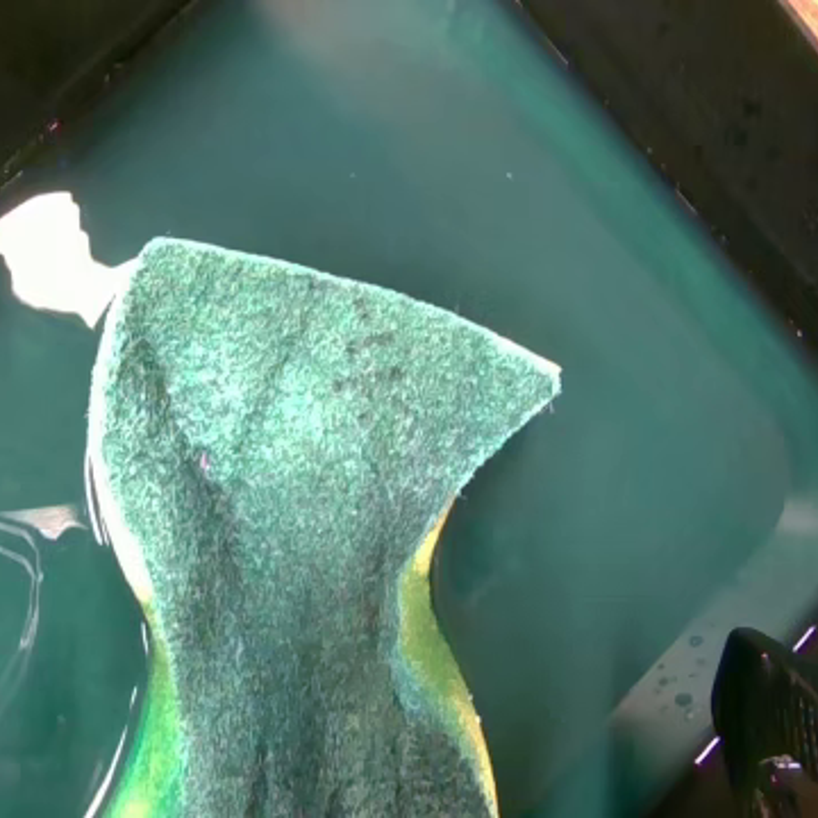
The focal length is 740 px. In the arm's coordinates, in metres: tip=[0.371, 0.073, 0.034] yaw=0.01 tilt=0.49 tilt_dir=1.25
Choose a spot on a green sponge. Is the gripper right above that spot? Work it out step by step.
Green sponge: pixel (301, 523)
Where the gripper would land: (325, 637)
Gap right in the picture ≈ -0.004 m
Gap up in the picture ≈ 0.017 m
Picture right, in the arm's axes = (cos(yaw), sin(yaw)) = (cos(0.01), sin(0.01)) = (1.000, 0.010)
Picture up, in the arm's axes = (-sin(yaw), cos(yaw)) = (-0.010, 1.000)
Move = gap right · picture right + gap up · picture up = -0.004 · (1.000, 0.010) + 0.017 · (-0.010, 1.000) = (-0.004, 0.017) m
Target = tip + move = (0.371, 0.073) + (-0.004, 0.017) = (0.367, 0.090) m
Distance to move = √((-0.004)² + 0.017²) = 0.017 m
Lined up (within 0.02 m)? 0.017 < 0.02, so yes
